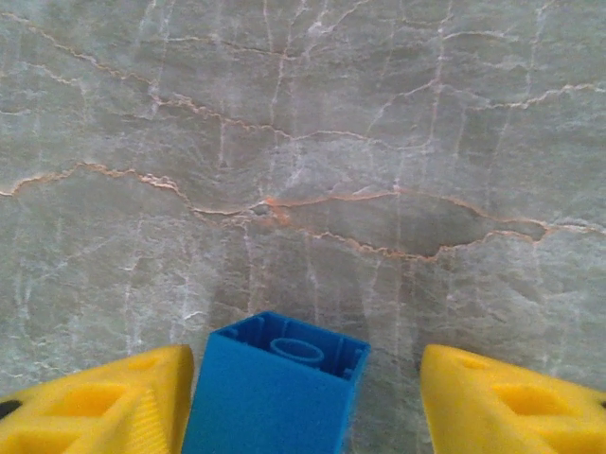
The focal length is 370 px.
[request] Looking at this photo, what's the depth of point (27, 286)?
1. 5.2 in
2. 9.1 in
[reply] 1
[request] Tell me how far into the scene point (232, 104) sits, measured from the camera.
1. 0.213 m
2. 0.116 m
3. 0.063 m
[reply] 2
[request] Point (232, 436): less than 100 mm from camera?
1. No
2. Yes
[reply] 2
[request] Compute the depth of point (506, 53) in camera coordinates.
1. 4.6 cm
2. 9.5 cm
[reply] 2
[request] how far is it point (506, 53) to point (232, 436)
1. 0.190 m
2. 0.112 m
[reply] 2
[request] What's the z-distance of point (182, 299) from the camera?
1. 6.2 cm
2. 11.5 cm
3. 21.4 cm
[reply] 2
